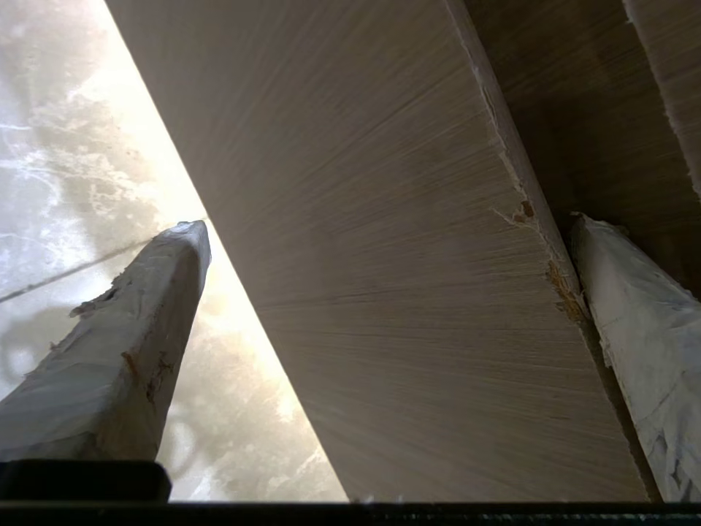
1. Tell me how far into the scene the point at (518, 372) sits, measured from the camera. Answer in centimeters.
It's roughly 14.2 centimeters from the lens.
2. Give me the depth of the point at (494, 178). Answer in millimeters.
About 118 millimeters.
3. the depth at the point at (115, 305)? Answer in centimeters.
I'd estimate 8.9 centimeters.
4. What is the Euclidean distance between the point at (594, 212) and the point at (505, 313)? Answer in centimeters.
Around 3.8 centimeters.
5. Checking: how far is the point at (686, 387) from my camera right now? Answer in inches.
The point at (686, 387) sits about 2.9 inches away.
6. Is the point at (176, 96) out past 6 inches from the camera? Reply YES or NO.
YES
